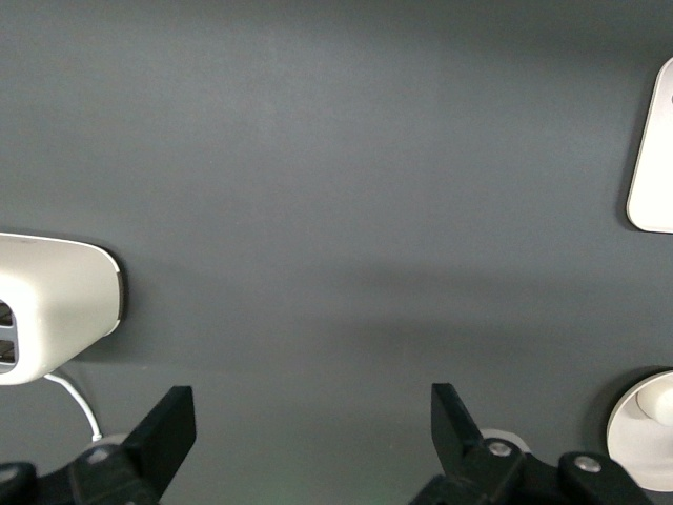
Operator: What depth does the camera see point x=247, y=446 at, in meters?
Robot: 0.629 m
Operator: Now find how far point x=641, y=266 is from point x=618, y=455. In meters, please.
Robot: 0.293 m
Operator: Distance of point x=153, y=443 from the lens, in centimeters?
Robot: 11.7 cm
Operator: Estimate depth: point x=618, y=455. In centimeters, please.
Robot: 61.3 cm
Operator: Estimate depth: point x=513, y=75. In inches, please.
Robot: 19.8 in
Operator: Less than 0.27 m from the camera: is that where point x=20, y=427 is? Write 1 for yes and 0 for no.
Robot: 0
